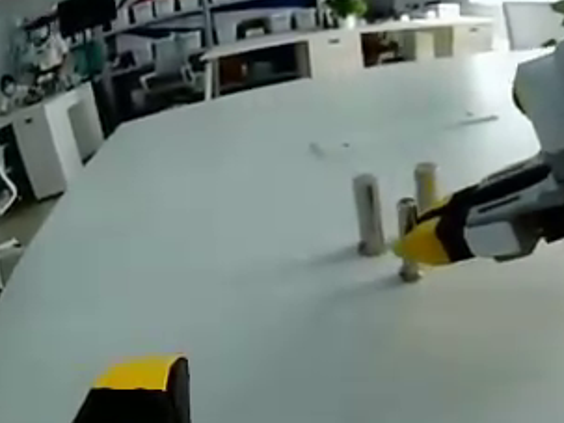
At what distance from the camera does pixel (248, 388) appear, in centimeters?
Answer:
22.9 centimeters or so.
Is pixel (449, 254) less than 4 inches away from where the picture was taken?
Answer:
No
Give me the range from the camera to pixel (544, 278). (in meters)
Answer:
0.238 meters from the camera.
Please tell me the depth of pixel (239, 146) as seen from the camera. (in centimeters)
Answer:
63.7 centimeters or so.
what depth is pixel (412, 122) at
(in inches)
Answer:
About 23.1 inches.
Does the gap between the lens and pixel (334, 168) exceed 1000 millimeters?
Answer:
No
